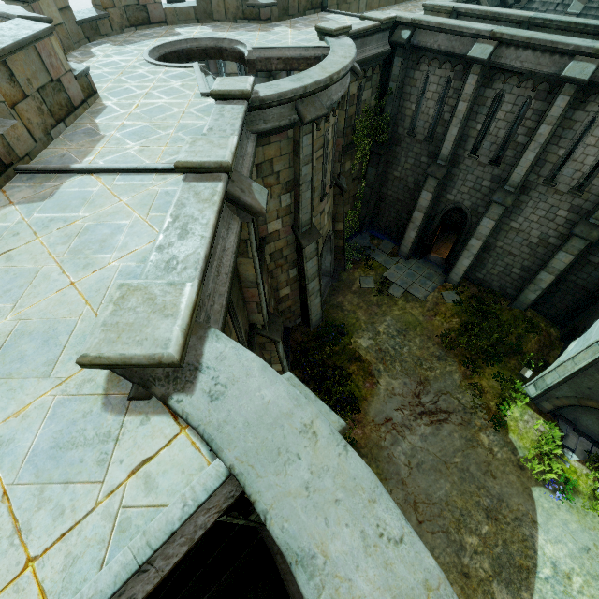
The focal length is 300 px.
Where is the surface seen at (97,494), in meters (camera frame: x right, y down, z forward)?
(-1.58, 1.52, 2.34)

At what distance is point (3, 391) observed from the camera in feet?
9.37

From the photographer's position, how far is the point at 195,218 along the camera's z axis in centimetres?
422

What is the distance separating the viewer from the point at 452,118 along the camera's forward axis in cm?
1288

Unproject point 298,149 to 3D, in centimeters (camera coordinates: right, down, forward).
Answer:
(-4, -446, 888)

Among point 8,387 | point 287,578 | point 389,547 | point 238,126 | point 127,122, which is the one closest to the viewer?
point 389,547

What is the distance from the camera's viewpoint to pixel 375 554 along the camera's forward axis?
2.01 metres

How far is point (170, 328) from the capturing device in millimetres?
2820

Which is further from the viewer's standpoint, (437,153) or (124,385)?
(437,153)

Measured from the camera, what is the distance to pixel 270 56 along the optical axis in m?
10.1

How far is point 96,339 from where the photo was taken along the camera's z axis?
275 cm

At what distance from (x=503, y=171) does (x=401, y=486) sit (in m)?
13.6

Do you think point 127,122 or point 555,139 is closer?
point 127,122

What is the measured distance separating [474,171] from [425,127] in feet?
10.3

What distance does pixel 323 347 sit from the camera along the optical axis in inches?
575

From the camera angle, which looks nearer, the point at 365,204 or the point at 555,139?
the point at 555,139

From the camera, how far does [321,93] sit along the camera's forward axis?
830 centimetres

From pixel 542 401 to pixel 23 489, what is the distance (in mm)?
15805

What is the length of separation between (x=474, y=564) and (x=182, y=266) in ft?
42.5

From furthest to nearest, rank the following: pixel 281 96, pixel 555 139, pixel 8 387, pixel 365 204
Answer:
1. pixel 365 204
2. pixel 555 139
3. pixel 281 96
4. pixel 8 387

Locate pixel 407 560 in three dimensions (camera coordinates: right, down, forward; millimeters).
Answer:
(718, 1730, 1988)

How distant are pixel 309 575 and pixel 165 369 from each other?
1968 millimetres

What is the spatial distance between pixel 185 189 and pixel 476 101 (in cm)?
1353
